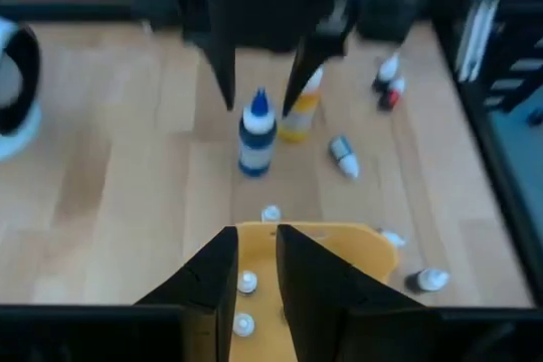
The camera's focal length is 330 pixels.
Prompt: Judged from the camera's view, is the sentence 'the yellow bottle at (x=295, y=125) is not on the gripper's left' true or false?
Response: true

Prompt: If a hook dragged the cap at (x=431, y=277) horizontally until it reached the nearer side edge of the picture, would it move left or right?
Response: right

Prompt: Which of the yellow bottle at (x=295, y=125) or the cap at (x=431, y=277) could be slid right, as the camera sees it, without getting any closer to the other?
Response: the cap

